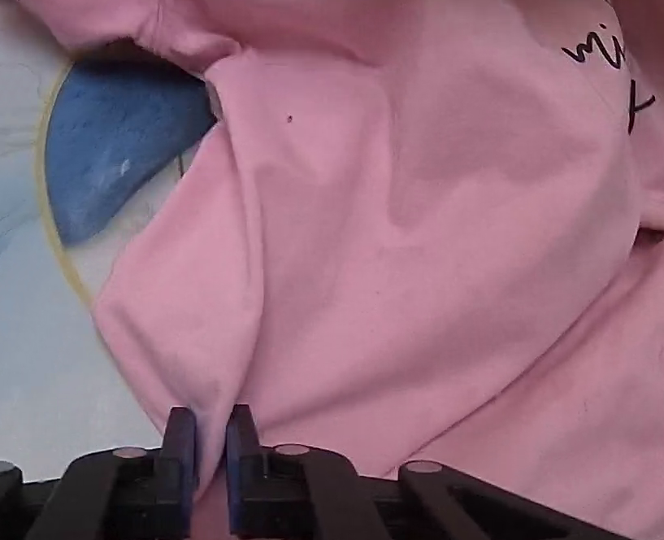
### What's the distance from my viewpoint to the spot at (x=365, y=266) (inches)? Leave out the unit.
6.6

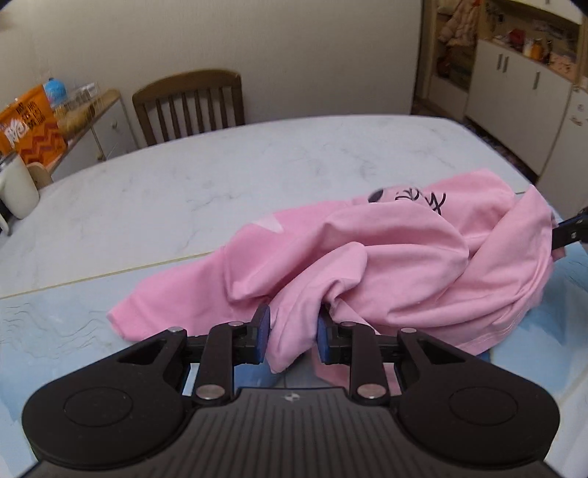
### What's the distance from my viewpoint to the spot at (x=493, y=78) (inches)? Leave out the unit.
57.5

